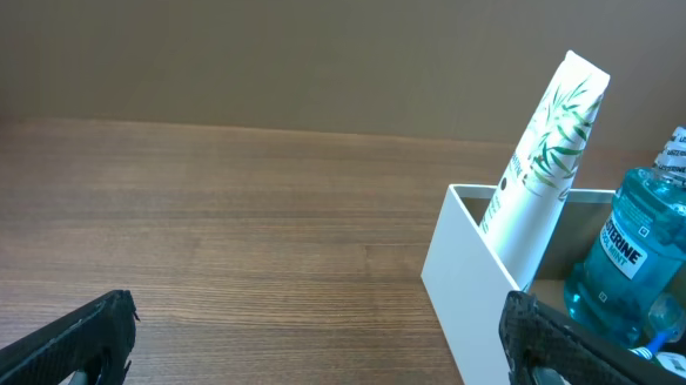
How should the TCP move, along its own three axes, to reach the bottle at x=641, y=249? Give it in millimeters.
218 millimeters right, 85 millimeters down, 137 millimeters forward

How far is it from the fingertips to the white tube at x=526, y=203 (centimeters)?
18.4 centimeters

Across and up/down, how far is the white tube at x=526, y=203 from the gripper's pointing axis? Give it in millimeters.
125 millimeters right, 44 millimeters down

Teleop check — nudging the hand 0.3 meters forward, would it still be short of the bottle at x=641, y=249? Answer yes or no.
no

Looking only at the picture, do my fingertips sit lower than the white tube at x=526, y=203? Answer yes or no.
yes

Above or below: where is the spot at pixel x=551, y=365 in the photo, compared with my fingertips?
below

